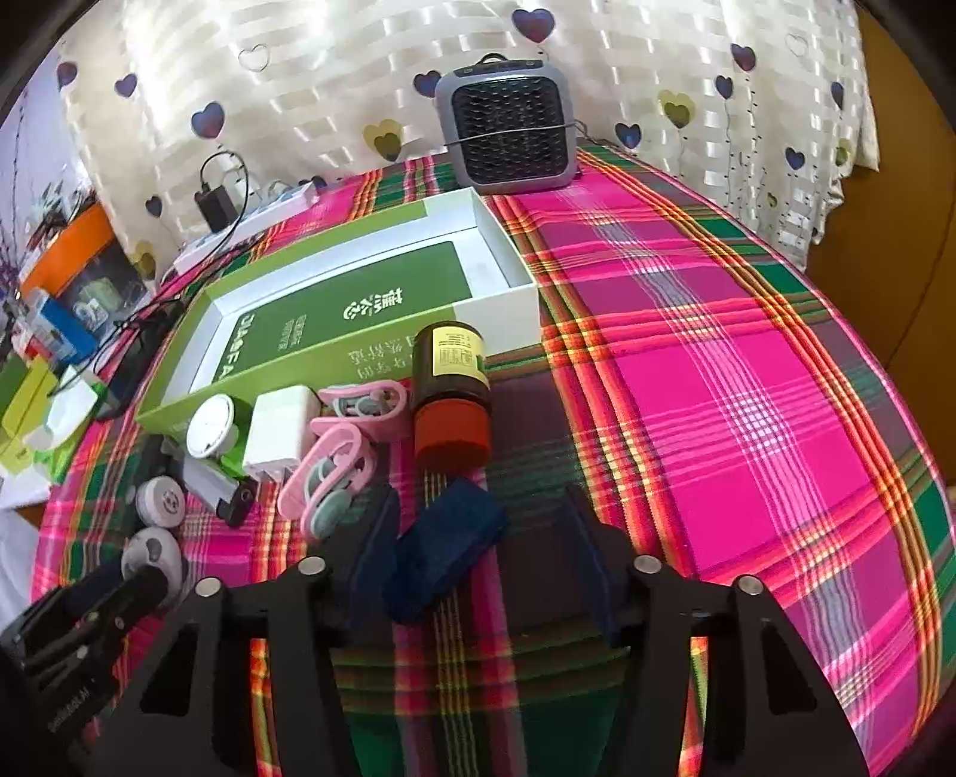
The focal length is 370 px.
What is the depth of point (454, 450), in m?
0.124
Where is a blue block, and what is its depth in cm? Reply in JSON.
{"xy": [463, 522], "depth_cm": 11.5}
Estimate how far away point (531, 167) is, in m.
0.275
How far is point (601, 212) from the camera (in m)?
0.257
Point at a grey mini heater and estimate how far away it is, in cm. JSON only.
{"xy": [506, 114], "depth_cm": 24.0}
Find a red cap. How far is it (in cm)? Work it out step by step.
Pixel: (453, 430)
Opposite edges: (414, 436), (490, 436)
Apparent span = 490 - 414 = 76 px
Physical span: about 2.6 cm
Distance from the camera = focal length * physical span / apparent span = 370 * 2.6 / 76 = 12.7 cm
